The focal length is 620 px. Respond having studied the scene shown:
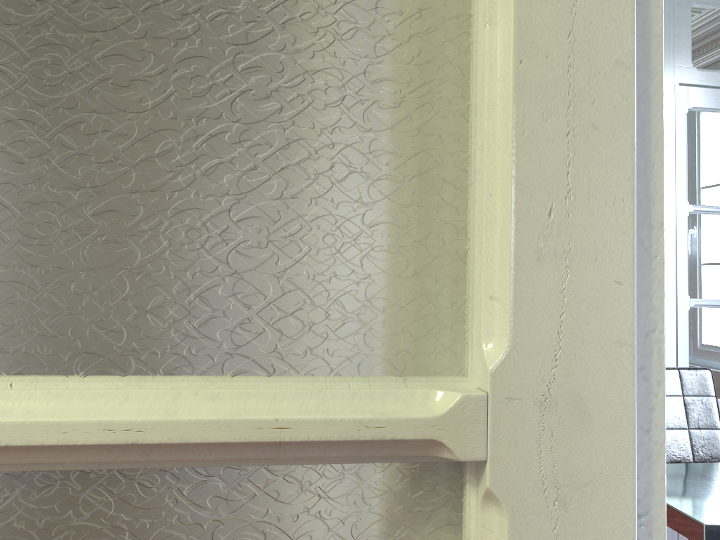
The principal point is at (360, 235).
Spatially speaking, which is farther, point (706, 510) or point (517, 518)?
point (706, 510)

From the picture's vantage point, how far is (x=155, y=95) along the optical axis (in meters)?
0.29

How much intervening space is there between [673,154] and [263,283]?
118 inches

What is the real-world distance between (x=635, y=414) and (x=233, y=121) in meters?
0.24

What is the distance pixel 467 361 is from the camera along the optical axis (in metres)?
0.31

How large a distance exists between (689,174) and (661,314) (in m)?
2.91

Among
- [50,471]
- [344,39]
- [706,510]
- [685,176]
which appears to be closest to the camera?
[50,471]

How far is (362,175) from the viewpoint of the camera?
1.01ft

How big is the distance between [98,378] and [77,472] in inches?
1.6

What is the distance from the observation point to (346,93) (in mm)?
308

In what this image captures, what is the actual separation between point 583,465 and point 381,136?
187 mm

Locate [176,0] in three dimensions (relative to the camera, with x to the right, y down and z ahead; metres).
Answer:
(-0.09, -0.11, 0.30)

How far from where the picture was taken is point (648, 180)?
330 mm

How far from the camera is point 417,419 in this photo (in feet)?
0.94

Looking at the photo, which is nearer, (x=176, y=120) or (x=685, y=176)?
(x=176, y=120)

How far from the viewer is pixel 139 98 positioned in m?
0.29

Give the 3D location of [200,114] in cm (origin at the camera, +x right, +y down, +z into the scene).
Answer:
(-8, -6, 30)

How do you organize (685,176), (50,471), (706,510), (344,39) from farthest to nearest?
(685,176) → (706,510) → (344,39) → (50,471)

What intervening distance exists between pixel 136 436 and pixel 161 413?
1 cm

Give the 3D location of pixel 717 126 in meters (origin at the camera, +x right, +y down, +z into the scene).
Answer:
(1.68, -0.51, 2.92)

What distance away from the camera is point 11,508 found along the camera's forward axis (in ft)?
0.89

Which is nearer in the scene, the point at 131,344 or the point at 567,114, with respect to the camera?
the point at 131,344

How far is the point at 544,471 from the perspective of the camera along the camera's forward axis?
296mm
